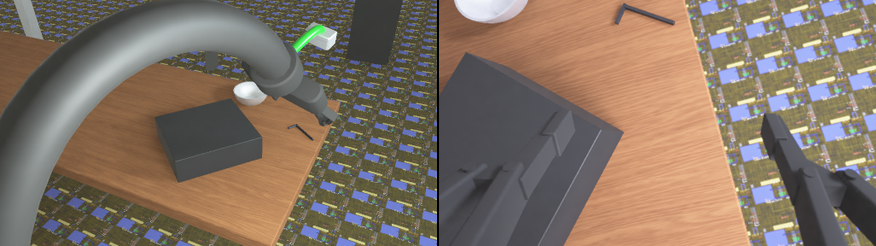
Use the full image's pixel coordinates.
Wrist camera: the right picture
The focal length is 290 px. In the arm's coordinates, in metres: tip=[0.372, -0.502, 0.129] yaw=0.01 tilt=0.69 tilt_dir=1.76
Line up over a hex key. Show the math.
Hex key: pixel (642, 13)
Where the gripper would land, going straight down: (698, 133)
Offset right in the image ~ -0.068 m
Offset up in the image ~ 0.138 m
Image right, in the arm's axes = (cos(yaw), sin(yaw)) = (cos(0.01), sin(0.01)) = (1.000, 0.010)
Image up, in the arm's axes = (-sin(yaw), cos(yaw)) = (-0.010, 1.000)
Move = offset right * image right + offset up * image up = -0.068 * (1.000, 0.010) + 0.138 * (-0.010, 1.000) = (-0.069, 0.137) m
New position = tip + move = (0.372, -0.502) + (-0.069, 0.137) = (0.303, -0.365) m
Length of the move = sqrt((-0.069)**2 + 0.137**2) = 0.153 m
Lined up before the move (within 0.02 m)? 0.153 >= 0.02, so no
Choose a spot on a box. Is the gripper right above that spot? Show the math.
Box: pixel (496, 132)
Where the gripper would land, going straight down: (698, 133)
Offset right in the image ~ -0.188 m
Offset up in the image ~ -0.004 m
Image right, in the arm's axes = (cos(yaw), sin(yaw)) = (cos(0.01), sin(0.01)) = (1.000, 0.010)
Image up, in the arm's axes = (-sin(yaw), cos(yaw)) = (-0.010, 1.000)
Move = offset right * image right + offset up * image up = -0.188 * (1.000, 0.010) + (-0.004) * (-0.010, 1.000) = (-0.188, -0.006) m
New position = tip + move = (0.372, -0.502) + (-0.188, -0.006) = (0.184, -0.508) m
Length of the move = sqrt((-0.188)**2 + (-0.006)**2) = 0.188 m
Lined up (within 0.02 m)? 0.188 >= 0.02, so no
